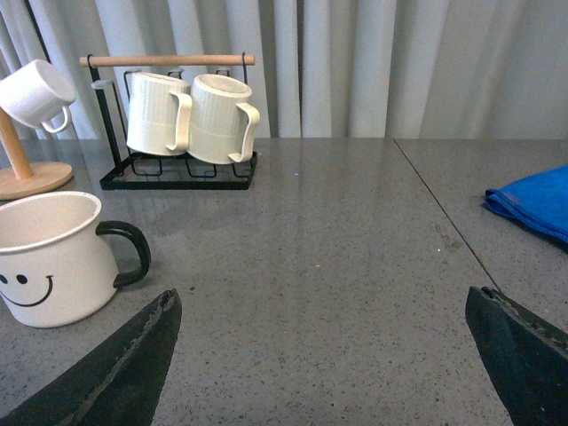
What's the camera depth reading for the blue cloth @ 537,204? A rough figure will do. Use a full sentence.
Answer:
From the viewpoint of this photo, the blue cloth @ 537,204 is 16 inches away.
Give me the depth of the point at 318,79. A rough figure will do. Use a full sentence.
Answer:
The picture puts the point at 318,79 at a depth of 26 inches.
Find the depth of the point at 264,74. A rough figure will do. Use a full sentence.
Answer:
The picture puts the point at 264,74 at a depth of 27 inches.
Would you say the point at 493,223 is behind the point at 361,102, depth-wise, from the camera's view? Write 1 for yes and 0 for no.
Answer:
0
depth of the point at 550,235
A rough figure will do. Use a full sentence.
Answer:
The point at 550,235 is at a depth of 16 inches.
